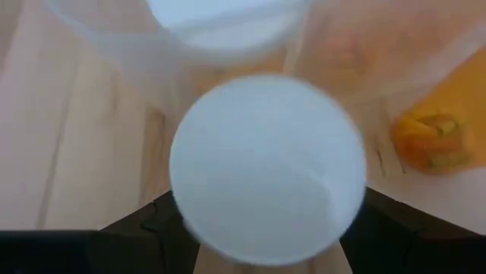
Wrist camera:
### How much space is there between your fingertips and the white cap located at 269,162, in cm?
4.7 cm

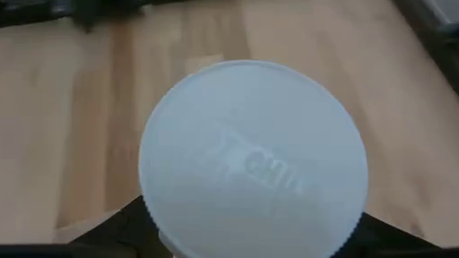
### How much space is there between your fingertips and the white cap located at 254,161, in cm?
4.9 cm

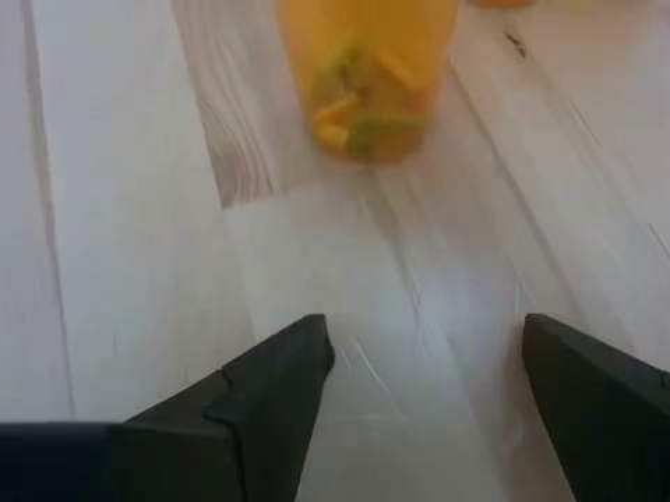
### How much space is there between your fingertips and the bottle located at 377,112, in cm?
5.4 cm

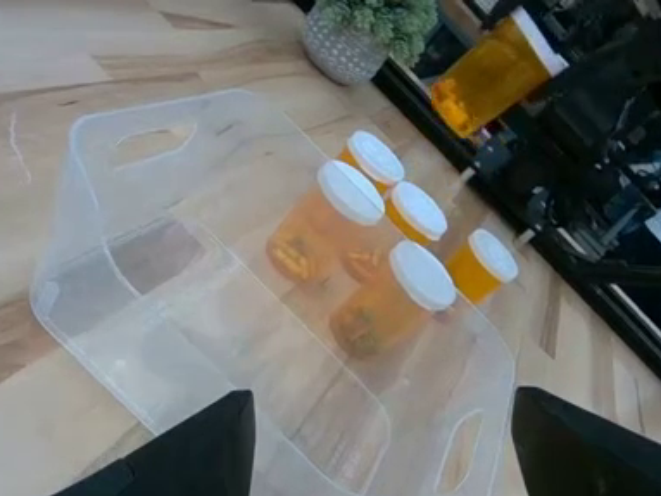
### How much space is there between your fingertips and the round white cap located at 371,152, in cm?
29.4 cm

